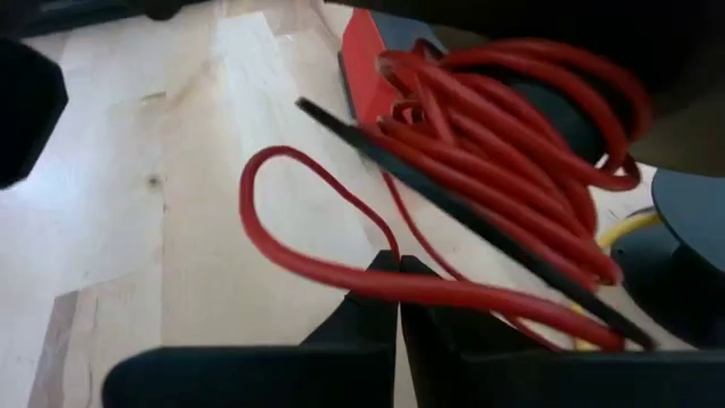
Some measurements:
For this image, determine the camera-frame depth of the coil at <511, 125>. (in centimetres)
5.7 centimetres
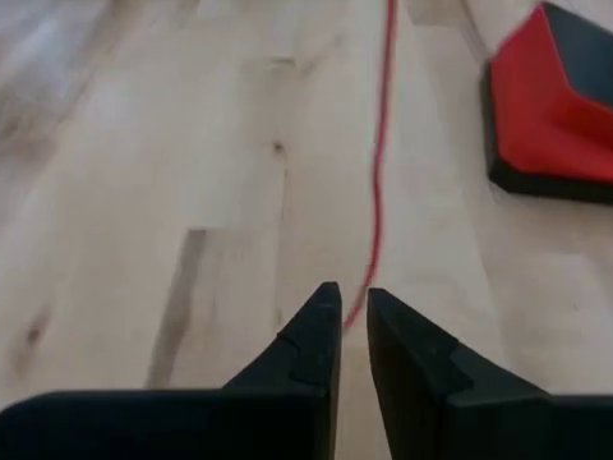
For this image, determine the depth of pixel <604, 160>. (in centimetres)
17.8 centimetres
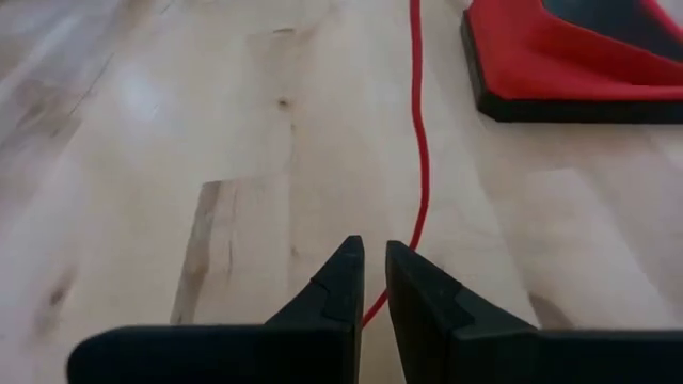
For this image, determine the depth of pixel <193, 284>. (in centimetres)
13.7 centimetres
